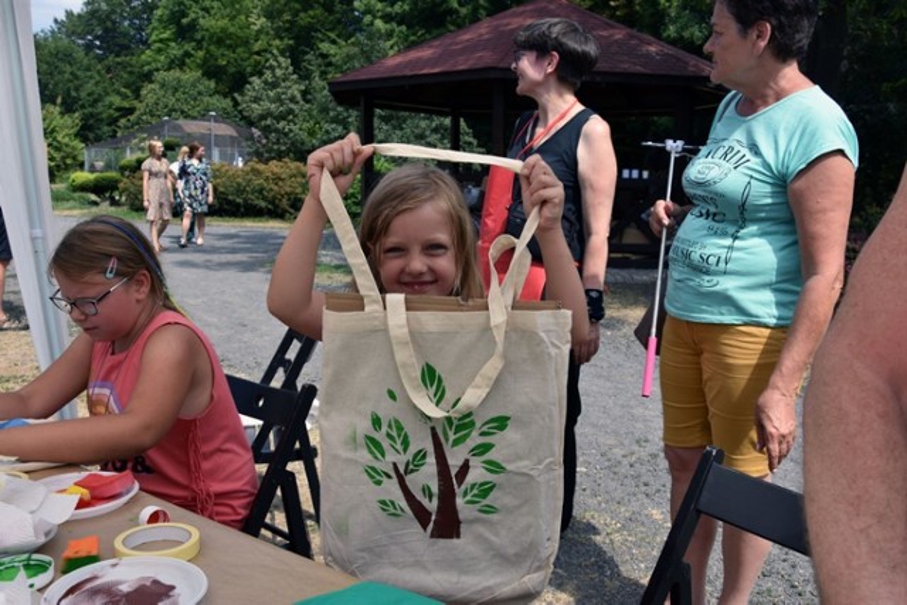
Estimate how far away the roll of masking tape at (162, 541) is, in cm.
142.3
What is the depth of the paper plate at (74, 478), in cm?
163.4
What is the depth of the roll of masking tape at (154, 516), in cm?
152.8
